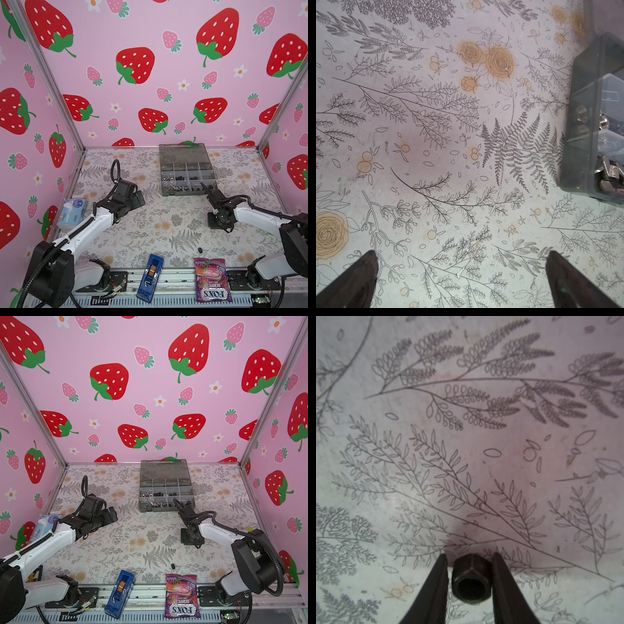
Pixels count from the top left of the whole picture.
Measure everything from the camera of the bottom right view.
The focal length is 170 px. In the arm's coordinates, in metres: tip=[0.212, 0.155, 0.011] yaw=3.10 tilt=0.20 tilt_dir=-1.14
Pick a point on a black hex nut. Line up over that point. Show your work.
Black hex nut: pixel (471, 579)
Going straight down, the gripper lands at: (467, 565)
Offset right in the image: about 0.002 m
Offset up in the image: about -0.005 m
Image right, in the arm's axes = (cos(yaw), sin(yaw)) = (cos(3.10), sin(3.10)) = (-0.999, 0.042)
Image up, in the arm's axes = (-sin(yaw), cos(yaw)) = (-0.042, -0.999)
Move = offset right * image right + offset up * image up = 0.002 * (-0.999, 0.042) + (-0.005) * (-0.042, -0.999) = (-0.002, 0.005) m
Goal = tip + move = (0.212, 0.155) + (-0.002, 0.005) = (0.210, 0.160) m
Distance to move = sqrt((-0.002)^2 + 0.005^2) = 0.005 m
Lined up before moving (within 0.02 m)? 0.005 < 0.02, so yes
